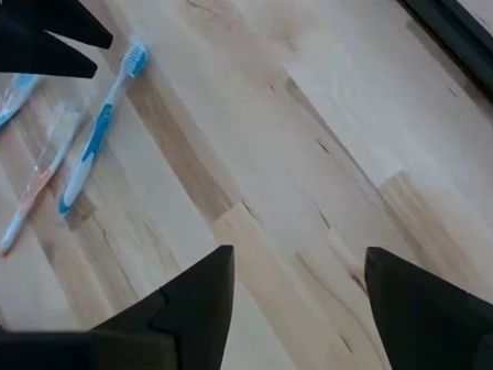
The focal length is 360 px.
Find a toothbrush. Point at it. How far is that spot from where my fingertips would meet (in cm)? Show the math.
Where the fingertips would meet: pixel (301, 260), depth ≈ 10.9 cm
Toothbrush: pixel (135, 56), depth ≈ 33.0 cm
Forward = object depth - fingertip depth = 33.0 - 10.9 = 22.1 cm
Right of the fingertips ≈ -13.2 cm
Down from the fingertips ≈ -15.1 cm
Total distance = √(forward² + right² + down²) = √(22.1² + (-13.2)² + (-15.1)²) = 29.8 cm
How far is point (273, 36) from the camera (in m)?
0.297
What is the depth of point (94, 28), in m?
0.247
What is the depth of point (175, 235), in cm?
32.0
